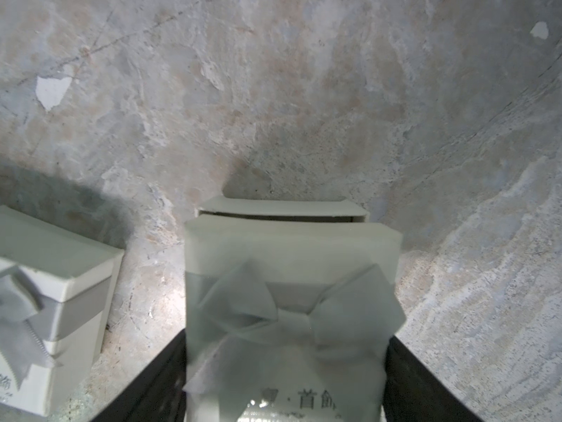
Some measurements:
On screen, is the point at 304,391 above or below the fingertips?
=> In the shot, the point at 304,391 is below the fingertips.
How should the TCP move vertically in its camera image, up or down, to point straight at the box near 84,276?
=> It's up.
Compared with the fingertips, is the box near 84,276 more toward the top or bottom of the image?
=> The box near 84,276 is nearer the top of the image than the fingertips.
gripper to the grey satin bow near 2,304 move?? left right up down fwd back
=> Approximately 4.8 in left, 0.3 in up and 0.4 in forward.
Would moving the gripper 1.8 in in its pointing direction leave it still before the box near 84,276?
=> No
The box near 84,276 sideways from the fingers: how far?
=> 3.7 in left.
